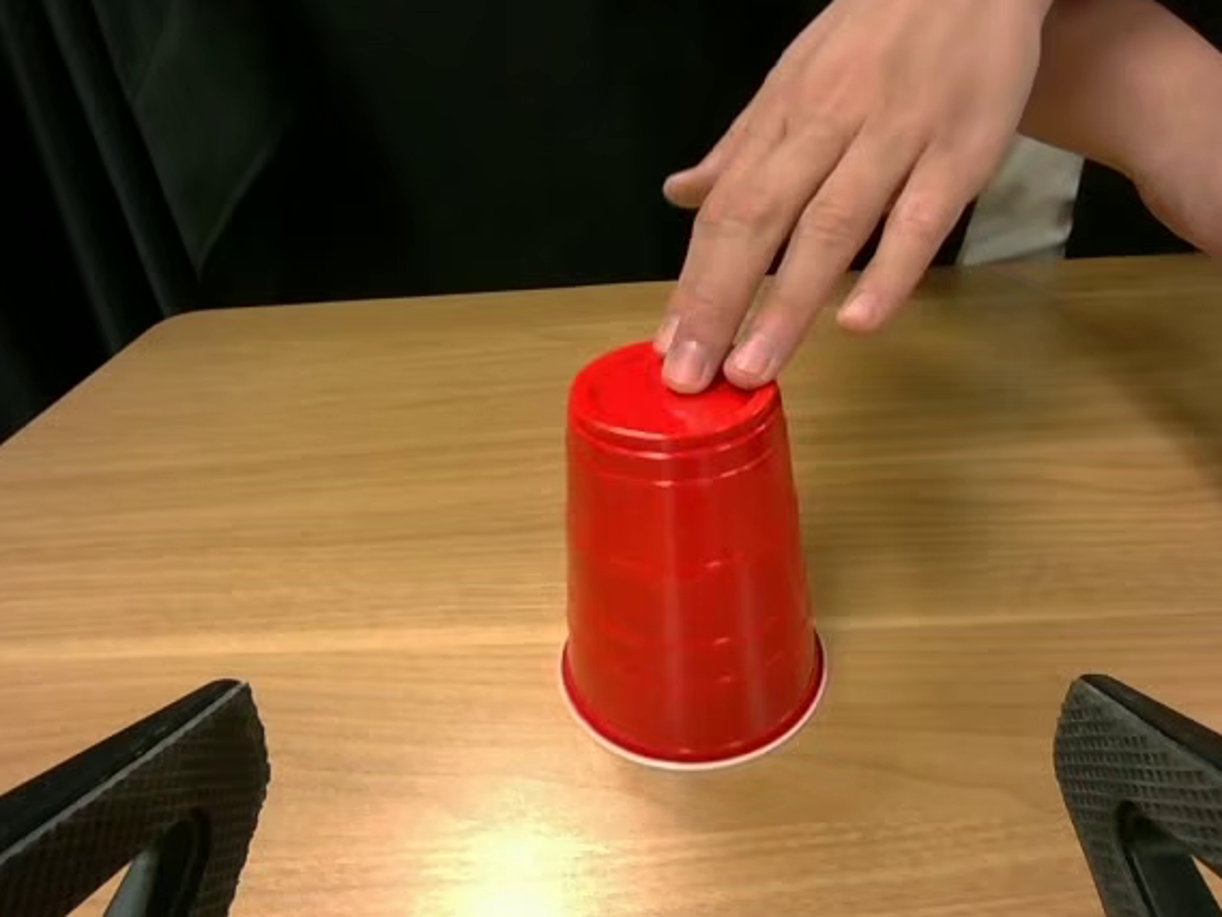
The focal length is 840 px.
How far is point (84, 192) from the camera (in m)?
0.666
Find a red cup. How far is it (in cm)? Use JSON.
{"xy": [694, 664], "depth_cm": 24.8}
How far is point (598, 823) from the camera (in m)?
0.251
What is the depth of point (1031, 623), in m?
0.306
